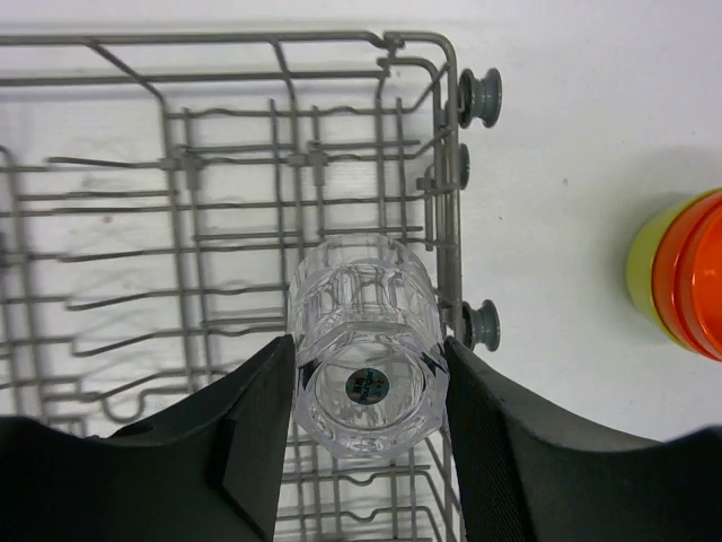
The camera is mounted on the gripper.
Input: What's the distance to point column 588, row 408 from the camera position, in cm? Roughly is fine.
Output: 35cm
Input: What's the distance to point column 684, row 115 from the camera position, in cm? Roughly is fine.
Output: 32cm
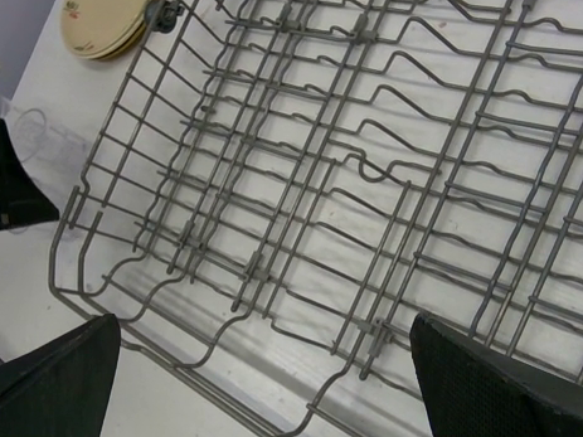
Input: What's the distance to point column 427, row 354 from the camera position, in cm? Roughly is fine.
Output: 13cm
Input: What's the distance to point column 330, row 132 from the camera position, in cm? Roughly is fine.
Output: 45cm
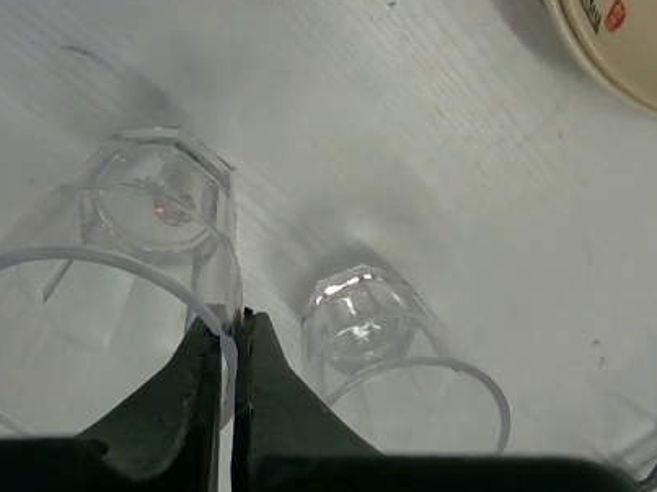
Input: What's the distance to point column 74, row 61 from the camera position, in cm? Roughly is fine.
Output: 20cm
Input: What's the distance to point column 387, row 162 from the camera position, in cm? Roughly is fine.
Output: 23cm
